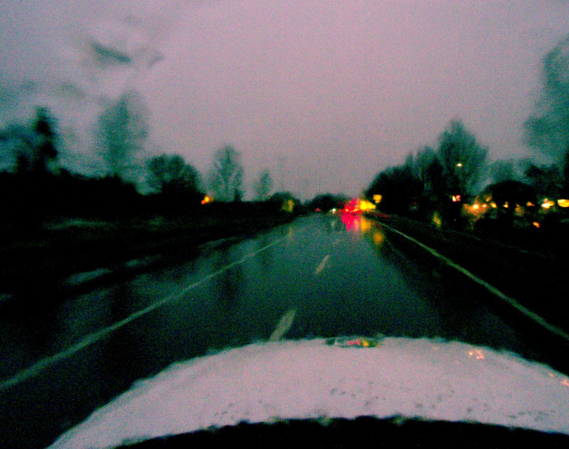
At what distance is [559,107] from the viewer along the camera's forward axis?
920cm

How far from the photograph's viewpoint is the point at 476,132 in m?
19.8

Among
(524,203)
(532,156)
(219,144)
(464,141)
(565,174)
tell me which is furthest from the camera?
(219,144)

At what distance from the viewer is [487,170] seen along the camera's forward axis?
19933 millimetres

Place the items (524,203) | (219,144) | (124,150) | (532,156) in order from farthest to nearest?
(219,144)
(124,150)
(524,203)
(532,156)

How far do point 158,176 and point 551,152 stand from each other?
16.6 m

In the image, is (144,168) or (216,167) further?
(216,167)

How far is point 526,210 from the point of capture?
10.9 meters

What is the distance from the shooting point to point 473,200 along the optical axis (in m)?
20.3

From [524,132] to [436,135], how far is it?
1232 centimetres

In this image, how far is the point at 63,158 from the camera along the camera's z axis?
39.1m

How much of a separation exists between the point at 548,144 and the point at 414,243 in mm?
5740

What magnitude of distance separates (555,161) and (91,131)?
19.1 meters

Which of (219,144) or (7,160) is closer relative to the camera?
(219,144)

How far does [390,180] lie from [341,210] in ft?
88.2

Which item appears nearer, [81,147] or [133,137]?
[81,147]

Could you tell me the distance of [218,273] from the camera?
8.64 m

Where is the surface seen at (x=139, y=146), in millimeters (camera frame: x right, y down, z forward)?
(-6486, -3647, 17645)

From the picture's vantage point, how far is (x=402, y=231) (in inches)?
746

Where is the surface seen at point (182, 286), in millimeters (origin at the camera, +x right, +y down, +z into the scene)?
(-1875, 1167, 7364)

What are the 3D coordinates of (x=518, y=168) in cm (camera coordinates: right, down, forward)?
(730, -172, 971)

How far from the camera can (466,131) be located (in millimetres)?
20315

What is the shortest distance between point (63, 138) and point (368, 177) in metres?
33.9
